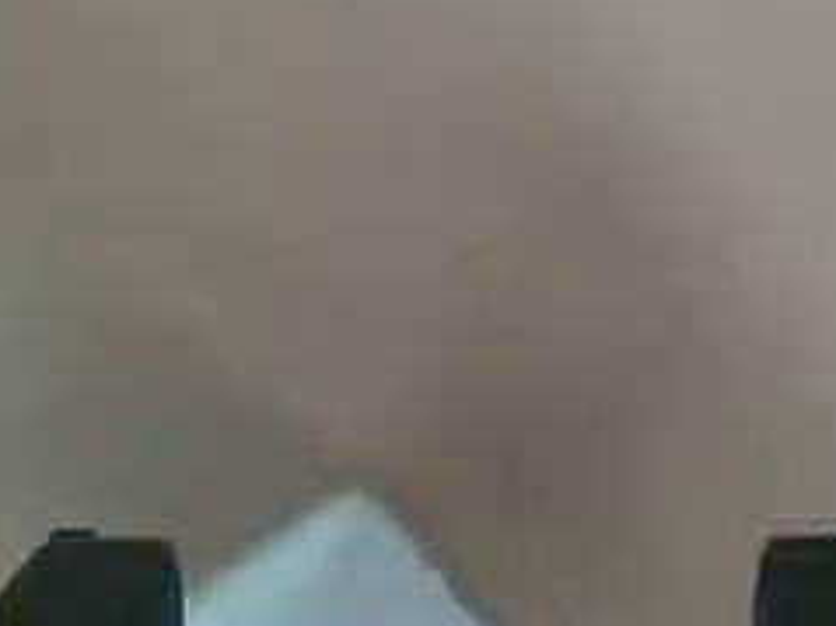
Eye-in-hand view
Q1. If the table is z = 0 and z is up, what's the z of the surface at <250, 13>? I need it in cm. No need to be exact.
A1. 0 centimetres.

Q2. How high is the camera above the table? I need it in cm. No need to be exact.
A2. 46 centimetres.

